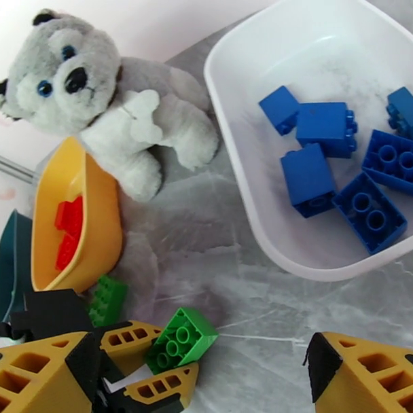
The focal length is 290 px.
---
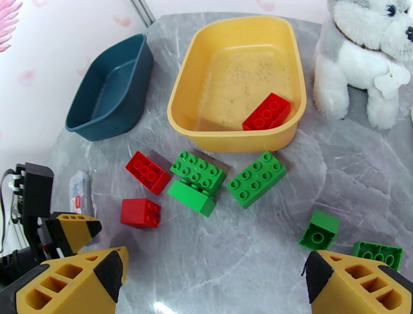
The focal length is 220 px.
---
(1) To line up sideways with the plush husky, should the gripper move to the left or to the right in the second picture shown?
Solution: Right
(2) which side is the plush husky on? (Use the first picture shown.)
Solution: Left
